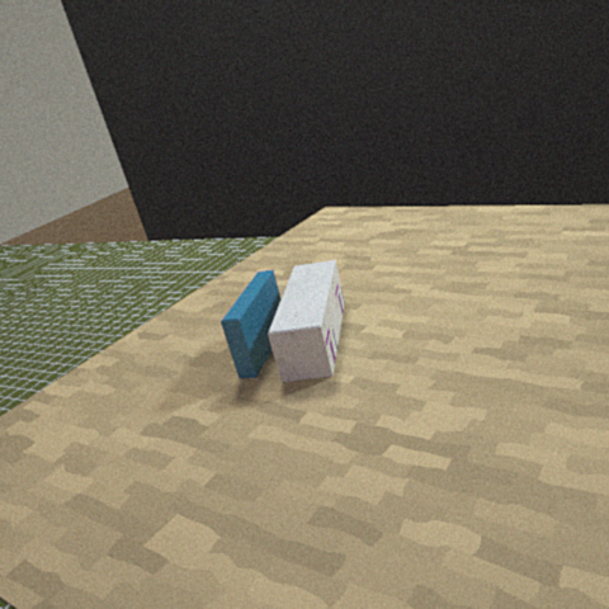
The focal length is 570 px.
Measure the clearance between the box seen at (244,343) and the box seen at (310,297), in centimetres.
0.9
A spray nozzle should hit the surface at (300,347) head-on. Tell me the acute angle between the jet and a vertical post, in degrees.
90
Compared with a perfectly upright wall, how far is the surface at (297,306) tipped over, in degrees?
90
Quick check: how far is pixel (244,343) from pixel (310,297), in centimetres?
4.4
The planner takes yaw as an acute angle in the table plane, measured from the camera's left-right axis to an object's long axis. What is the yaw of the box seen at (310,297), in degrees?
82
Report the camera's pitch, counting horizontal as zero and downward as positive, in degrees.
25
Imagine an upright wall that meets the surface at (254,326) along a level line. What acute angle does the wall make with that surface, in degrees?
0
